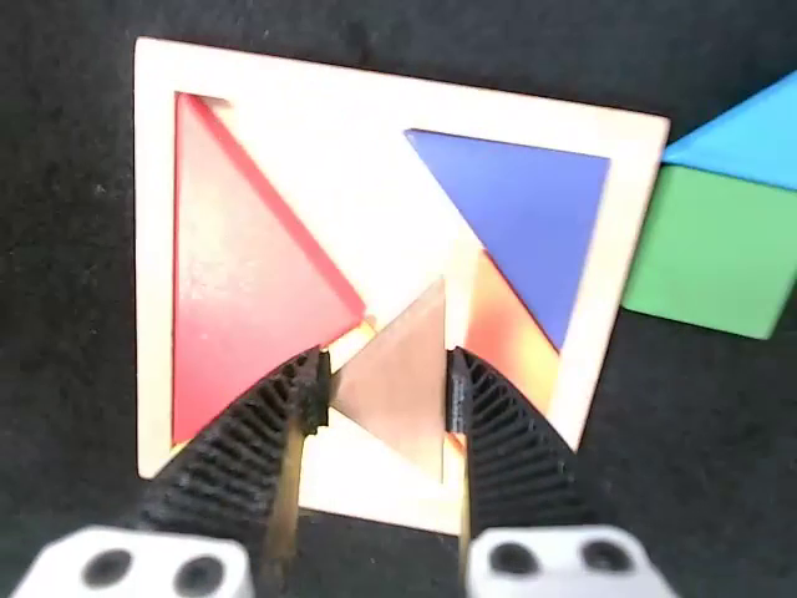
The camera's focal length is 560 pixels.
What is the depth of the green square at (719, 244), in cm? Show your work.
Actual size ~ 3.7 cm
Endpoints: (701, 325), (734, 179)
Size in the image = sqrt((734 - 701)**2 + (325 - 179)**2) = 150 px
Distance from the camera = focal length * actual size / size in the image = 560 * 3.7 / 150 = 13.8 cm
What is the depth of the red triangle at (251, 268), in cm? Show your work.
Actual size ~ 4.5 cm
Endpoints: (172, 268), (338, 269)
Size in the image = sqrt((338 - 172)**2 + (269 - 268)**2) = 166 px
Distance from the camera = focal length * actual size / size in the image = 560 * 4.5 / 166 = 15.2 cm
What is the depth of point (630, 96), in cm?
13.2
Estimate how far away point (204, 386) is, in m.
0.164
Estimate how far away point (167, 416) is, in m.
0.168
